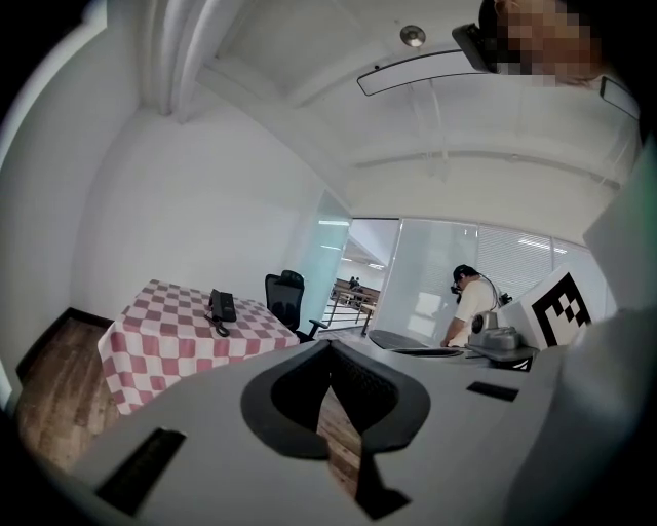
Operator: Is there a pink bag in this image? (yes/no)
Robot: No
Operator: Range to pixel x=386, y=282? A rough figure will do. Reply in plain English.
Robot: The range from the camera to pixel x=386, y=282 is 7 ft.
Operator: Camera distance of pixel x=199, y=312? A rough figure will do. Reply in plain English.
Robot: From where the picture was taken, pixel x=199, y=312 is about 2 ft away.
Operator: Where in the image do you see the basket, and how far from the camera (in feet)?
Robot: I can't spot any basket.
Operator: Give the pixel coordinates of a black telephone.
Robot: x=221, y=306
